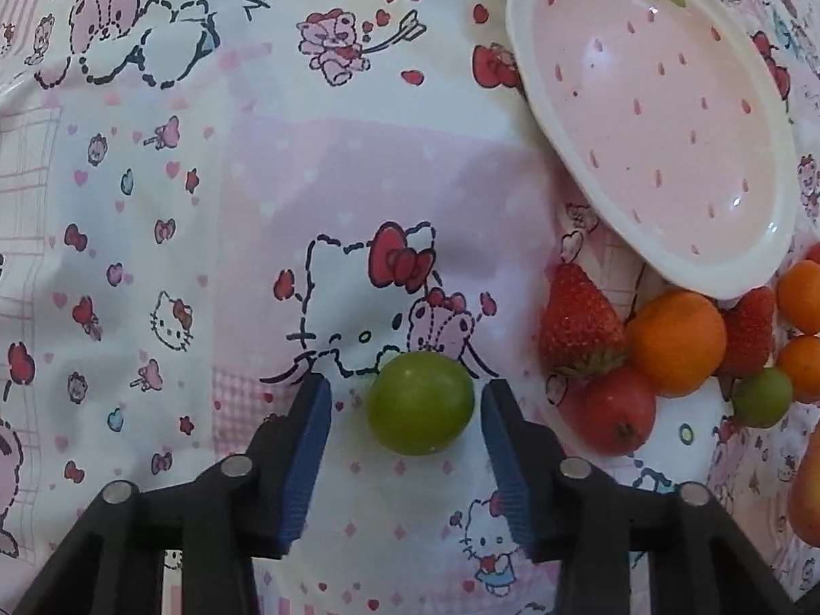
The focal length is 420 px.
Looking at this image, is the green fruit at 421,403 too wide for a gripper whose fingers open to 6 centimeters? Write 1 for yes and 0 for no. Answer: 0
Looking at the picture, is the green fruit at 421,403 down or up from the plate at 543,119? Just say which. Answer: down
